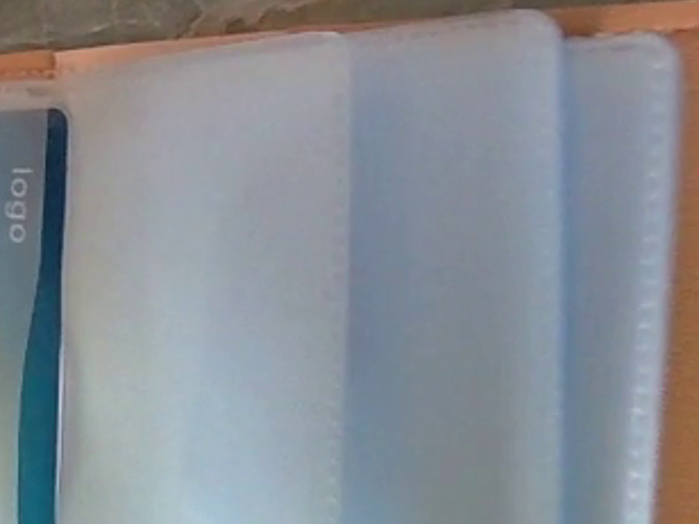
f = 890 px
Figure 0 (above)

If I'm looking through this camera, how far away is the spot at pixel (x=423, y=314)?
~4.0 inches

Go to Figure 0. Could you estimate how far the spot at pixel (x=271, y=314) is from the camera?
~4.2 inches

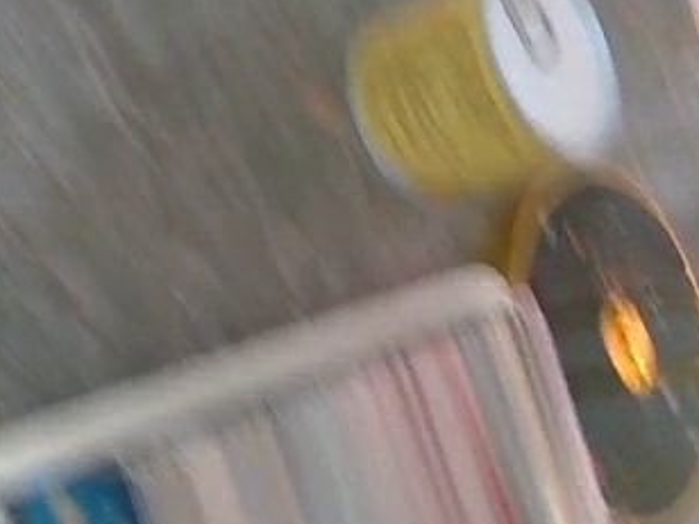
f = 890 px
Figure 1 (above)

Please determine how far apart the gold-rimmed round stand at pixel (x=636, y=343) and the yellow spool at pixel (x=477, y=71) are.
~6.4 inches

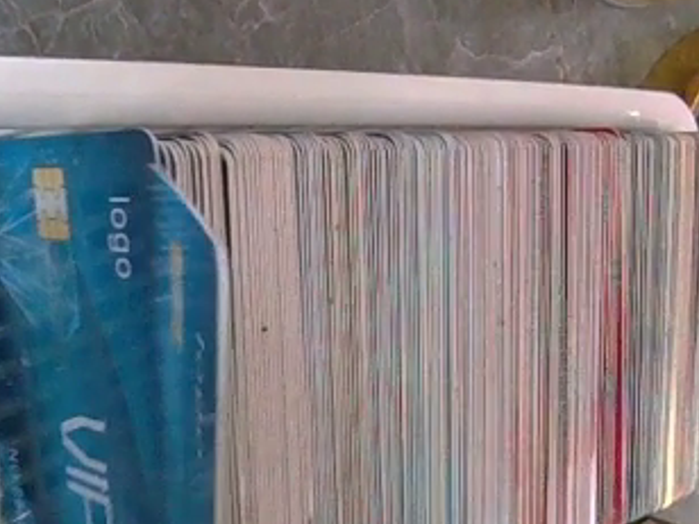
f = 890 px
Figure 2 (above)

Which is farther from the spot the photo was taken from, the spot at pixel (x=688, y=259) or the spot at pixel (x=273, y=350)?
the spot at pixel (x=688, y=259)

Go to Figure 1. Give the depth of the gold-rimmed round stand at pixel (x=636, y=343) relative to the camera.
~15.7 inches

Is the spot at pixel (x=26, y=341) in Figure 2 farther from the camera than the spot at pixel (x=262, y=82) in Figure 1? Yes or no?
no

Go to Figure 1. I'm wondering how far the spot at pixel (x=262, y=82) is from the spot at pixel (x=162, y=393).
~5.2 inches

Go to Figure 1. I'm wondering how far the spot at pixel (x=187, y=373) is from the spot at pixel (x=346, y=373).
~2.2 inches

